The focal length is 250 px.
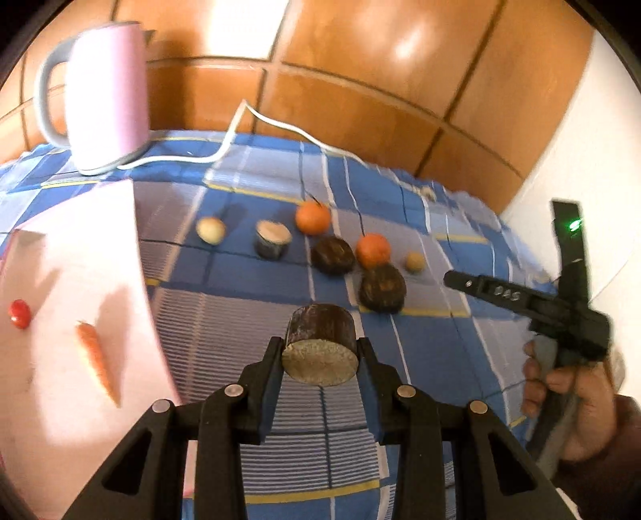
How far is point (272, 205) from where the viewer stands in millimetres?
281

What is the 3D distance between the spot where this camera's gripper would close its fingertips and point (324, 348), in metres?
0.035

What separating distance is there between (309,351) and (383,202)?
1.086ft

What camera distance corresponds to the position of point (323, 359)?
0.099m

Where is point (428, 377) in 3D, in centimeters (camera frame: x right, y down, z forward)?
(9.9, 8.8, 19.2)

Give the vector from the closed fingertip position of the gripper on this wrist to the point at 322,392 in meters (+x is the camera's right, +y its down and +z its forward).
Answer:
(0.003, 0.045, 0.029)

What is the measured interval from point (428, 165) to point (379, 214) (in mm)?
295

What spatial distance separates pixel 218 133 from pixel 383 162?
351 millimetres

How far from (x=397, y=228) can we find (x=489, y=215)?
42.2 centimetres

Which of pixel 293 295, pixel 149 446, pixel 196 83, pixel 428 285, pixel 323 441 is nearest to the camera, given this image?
pixel 149 446

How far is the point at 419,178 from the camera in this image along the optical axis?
20.88 inches

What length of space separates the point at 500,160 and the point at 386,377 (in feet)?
2.309

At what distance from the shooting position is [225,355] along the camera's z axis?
0.157 m

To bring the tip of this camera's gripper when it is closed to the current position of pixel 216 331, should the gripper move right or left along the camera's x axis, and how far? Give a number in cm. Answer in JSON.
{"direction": "left", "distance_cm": 7.4}

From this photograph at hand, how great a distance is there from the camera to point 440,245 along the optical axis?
1.145ft

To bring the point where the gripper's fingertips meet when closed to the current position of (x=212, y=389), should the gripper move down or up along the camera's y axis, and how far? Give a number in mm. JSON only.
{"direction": "down", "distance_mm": 37}

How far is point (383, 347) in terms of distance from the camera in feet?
0.662

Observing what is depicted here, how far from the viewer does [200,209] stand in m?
0.240

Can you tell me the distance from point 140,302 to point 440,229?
0.415 m

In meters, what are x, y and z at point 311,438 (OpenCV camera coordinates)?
(-0.004, 0.103, 0.135)

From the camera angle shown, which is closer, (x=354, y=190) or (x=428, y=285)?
(x=428, y=285)

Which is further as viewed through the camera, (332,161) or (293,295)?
(332,161)

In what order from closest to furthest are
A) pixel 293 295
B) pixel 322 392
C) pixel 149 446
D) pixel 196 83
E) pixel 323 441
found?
pixel 149 446 → pixel 323 441 → pixel 322 392 → pixel 293 295 → pixel 196 83

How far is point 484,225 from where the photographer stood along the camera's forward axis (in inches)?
19.41

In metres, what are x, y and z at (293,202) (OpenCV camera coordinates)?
(-0.031, -0.095, 0.297)

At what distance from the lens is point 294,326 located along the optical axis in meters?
0.108

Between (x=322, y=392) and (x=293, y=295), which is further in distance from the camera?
(x=293, y=295)
